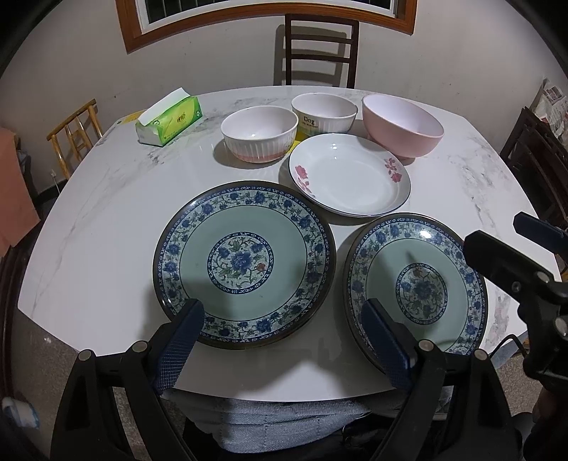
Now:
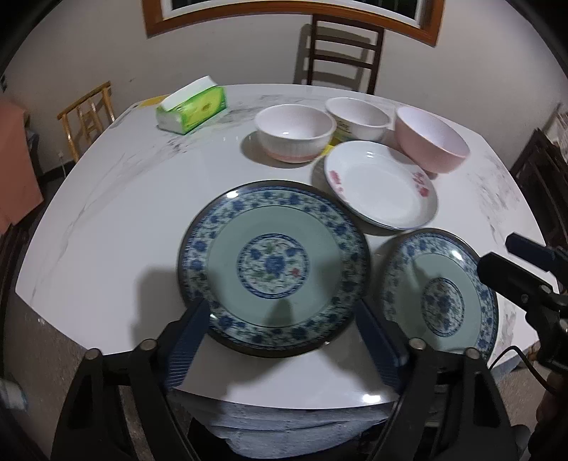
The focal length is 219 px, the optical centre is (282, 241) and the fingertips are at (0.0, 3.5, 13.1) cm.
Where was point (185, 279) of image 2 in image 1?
[160, 280]
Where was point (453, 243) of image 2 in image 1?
[430, 226]
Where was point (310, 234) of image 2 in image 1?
[275, 229]
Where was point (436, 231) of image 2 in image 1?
[409, 215]
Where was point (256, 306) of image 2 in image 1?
[224, 301]
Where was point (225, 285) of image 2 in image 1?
[196, 283]
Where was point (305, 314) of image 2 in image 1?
[271, 307]
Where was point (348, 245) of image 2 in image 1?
[312, 237]
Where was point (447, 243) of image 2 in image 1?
[422, 227]
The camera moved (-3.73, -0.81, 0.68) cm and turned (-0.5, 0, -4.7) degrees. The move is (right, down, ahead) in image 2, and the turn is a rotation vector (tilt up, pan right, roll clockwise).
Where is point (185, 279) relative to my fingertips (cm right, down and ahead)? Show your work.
In image 1: (160, 280)
Lens distortion: too large to triangulate
Estimated depth ~ 19.6 cm
Right of the camera ~ -9.5 cm
Down from the camera ~ 3.7 cm
From the fingertips = (right, down, depth) - fingertips = (-9.5, 3.7, 19.6) - (0.0, 3.5, 13.1) = (-9.5, 0.2, 6.5) cm
Between the fingers? no
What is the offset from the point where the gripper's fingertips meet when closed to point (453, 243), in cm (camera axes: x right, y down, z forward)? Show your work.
In image 1: (430, 226)
Lens distortion: too large to triangulate
Estimated depth ~ 22.2 cm
Right of the camera ~ 22.4 cm
Down from the camera ~ 0.2 cm
From the fingertips = (right, down, depth) - fingertips = (22.4, 0.2, 22.2) - (0.0, 3.5, 13.1) = (22.4, -3.3, 9.1) cm
Between the fingers? no
